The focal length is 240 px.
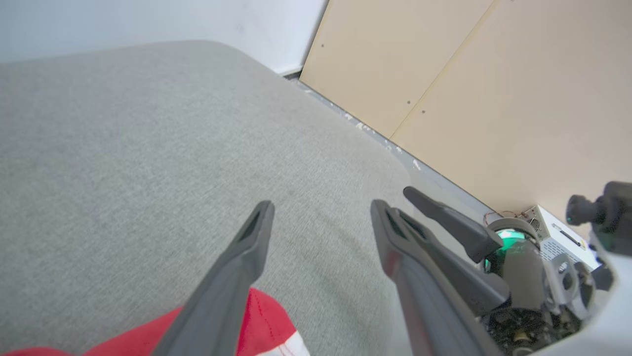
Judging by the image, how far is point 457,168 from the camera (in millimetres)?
1212

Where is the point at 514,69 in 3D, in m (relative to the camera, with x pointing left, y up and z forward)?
(-0.786, 0.398, 0.928)

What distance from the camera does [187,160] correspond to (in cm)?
21.8

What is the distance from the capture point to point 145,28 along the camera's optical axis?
49.7cm

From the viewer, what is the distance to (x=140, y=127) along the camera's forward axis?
22.1cm

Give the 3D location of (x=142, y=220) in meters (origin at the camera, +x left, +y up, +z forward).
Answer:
(0.119, -0.034, 0.165)

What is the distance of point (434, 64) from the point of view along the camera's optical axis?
1.025 meters

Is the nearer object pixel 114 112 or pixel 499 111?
pixel 114 112

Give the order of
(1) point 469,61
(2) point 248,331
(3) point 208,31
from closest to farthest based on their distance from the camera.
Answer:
(2) point 248,331
(3) point 208,31
(1) point 469,61

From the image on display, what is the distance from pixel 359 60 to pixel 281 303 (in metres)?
1.181

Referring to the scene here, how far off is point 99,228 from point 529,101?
1.331 m

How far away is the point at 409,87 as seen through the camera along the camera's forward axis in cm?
111.4

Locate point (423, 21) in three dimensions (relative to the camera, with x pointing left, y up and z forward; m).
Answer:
(-0.440, 0.604, 0.966)

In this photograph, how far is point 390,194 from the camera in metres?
0.350

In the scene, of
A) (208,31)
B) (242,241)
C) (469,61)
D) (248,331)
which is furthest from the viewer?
(469,61)

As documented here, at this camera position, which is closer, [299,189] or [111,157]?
[111,157]

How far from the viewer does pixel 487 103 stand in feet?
3.352

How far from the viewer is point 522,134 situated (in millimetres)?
1026

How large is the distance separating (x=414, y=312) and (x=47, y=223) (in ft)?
0.660

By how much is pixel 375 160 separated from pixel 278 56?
2.768 feet

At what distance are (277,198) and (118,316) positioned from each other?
0.142 metres

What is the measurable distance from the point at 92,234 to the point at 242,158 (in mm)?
134

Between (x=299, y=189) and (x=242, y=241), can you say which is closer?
(x=242, y=241)
